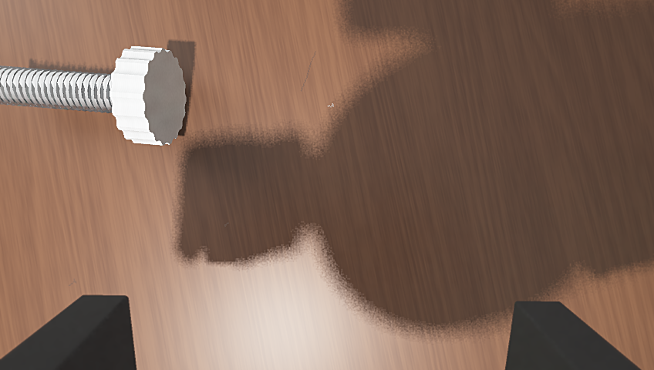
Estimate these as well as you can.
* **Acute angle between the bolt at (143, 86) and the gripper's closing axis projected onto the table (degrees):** 4
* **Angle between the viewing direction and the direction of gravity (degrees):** 3
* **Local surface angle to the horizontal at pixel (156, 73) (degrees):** 90
